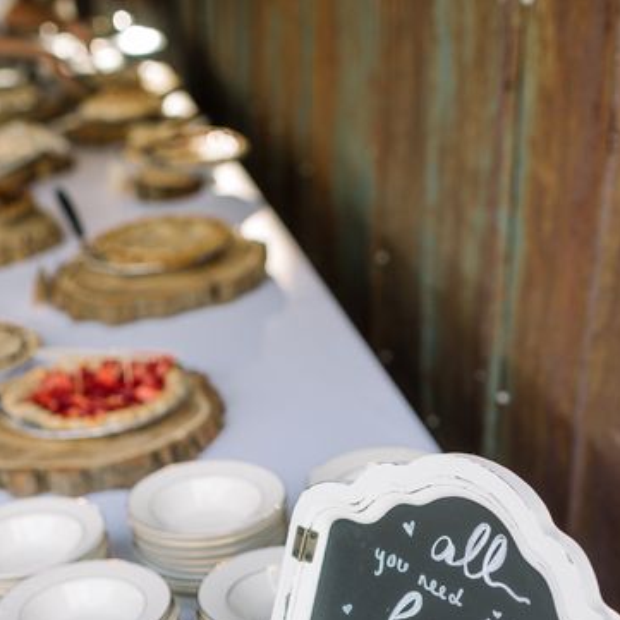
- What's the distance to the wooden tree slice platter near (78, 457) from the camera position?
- I'd say 189.2 cm.
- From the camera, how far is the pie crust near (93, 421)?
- About 192.5 cm.
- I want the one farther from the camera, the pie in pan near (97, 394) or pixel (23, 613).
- The pie in pan near (97, 394) lies farther out.
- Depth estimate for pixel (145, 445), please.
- Depth: 190.7 cm.
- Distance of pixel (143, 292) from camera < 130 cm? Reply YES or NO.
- NO
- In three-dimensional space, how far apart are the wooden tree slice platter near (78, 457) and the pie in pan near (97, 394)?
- Around 12.6 cm.
